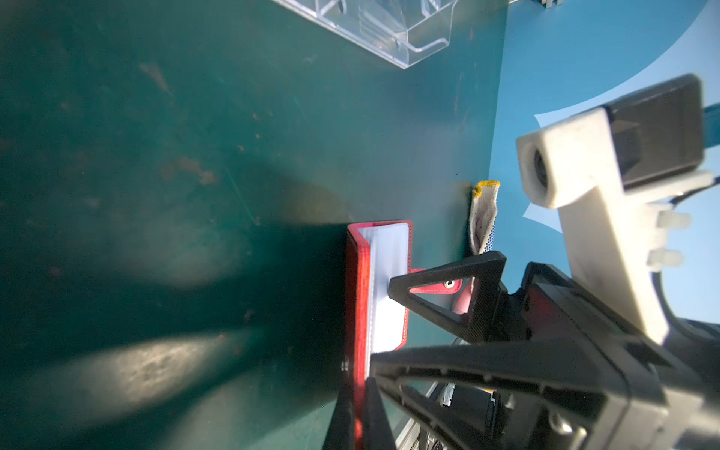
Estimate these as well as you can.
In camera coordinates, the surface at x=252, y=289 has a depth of 9.8 cm.
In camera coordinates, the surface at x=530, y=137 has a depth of 10.3 cm.
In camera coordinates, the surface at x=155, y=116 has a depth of 6.7 cm.
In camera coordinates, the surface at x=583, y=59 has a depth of 49.3 cm.
